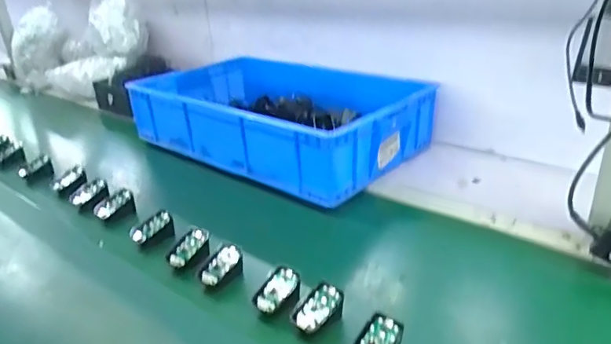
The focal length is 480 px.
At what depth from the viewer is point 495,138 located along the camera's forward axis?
3.506ft

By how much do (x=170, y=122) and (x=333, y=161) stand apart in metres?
0.487

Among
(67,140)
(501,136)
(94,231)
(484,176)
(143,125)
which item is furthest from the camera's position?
(67,140)

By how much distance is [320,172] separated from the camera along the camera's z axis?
84.2 cm

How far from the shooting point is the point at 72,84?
1691 mm

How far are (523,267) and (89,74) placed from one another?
1423 millimetres

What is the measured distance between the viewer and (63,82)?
1.675 m

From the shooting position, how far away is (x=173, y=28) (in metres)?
1.598

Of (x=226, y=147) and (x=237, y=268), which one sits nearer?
(x=237, y=268)

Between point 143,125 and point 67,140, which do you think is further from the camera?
point 67,140

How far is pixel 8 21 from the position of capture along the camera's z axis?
5.937 feet

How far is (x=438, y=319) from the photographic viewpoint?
93.0cm

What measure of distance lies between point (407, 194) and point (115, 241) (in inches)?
20.96

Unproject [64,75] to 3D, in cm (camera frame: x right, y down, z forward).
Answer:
(-83.9, -33.8, 166.2)

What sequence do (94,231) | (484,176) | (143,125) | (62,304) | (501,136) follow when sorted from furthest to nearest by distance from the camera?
(143,125) → (501,136) → (484,176) → (94,231) → (62,304)

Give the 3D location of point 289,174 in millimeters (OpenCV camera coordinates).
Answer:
(-30, 5, 881)

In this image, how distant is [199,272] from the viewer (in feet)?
2.284

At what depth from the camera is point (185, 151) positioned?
115.5 centimetres

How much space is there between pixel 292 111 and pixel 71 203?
20.50 inches

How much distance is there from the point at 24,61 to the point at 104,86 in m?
0.533

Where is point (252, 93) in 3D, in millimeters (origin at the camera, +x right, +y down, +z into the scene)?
(-160, -236, 1440)

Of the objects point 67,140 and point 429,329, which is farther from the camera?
point 67,140

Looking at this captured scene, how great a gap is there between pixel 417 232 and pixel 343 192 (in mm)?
174
